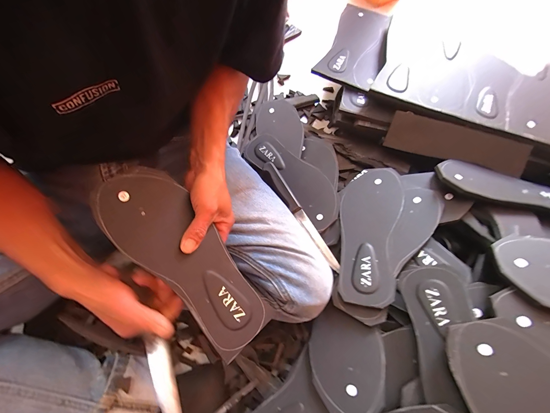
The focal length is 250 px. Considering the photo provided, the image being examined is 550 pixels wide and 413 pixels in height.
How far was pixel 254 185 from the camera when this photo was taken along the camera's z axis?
0.41m

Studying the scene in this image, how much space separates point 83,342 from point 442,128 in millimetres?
718

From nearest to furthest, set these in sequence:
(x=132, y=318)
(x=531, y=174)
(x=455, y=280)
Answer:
(x=132, y=318) < (x=455, y=280) < (x=531, y=174)

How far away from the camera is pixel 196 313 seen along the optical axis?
294mm

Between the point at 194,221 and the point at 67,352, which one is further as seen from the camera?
the point at 67,352

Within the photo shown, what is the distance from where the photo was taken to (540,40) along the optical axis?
0.41 m

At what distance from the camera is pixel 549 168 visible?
0.45m

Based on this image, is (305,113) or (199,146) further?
(305,113)

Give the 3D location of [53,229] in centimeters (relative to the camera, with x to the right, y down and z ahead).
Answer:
(-27.2, 2.8, 30.6)

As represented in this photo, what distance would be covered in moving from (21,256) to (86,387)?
194 millimetres

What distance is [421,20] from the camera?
78.0 cm

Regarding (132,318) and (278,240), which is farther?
(278,240)

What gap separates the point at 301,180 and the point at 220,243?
23.5 cm

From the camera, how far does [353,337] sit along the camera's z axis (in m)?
0.36

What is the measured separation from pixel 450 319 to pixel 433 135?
338 mm

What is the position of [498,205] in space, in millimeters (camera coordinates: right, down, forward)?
(356, -1, 398)

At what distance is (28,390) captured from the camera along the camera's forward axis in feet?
1.00

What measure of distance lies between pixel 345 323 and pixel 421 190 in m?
0.26

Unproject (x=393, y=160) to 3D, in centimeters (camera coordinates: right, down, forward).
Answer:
(24.7, -9.6, 51.7)

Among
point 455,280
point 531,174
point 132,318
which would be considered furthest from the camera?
point 531,174

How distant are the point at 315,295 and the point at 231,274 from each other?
4.71 inches

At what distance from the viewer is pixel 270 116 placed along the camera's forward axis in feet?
1.88

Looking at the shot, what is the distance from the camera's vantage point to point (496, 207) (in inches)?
15.69
